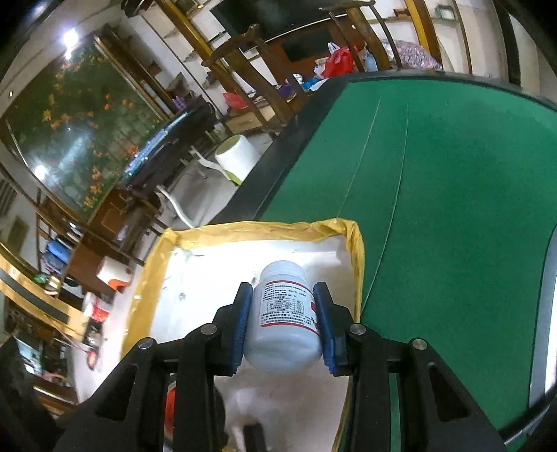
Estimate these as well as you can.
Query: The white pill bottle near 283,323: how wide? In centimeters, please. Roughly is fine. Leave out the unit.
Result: 3
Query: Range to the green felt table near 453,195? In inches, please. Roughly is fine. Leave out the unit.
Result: 5
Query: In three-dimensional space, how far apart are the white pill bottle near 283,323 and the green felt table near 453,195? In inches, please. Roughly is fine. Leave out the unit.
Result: 7
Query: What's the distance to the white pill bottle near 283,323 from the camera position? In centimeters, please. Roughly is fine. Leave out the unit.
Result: 8
